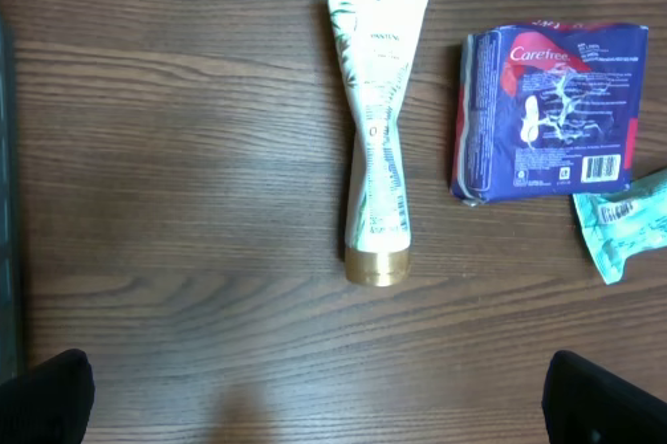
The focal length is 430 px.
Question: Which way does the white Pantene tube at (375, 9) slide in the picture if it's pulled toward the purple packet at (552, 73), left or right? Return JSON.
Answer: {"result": "right"}

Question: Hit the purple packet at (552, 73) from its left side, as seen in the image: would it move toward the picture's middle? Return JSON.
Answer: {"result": "no"}

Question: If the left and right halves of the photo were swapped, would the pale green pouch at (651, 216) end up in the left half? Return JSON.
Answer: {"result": "yes"}

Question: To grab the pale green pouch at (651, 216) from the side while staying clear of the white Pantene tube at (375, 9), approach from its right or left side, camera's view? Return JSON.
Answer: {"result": "right"}

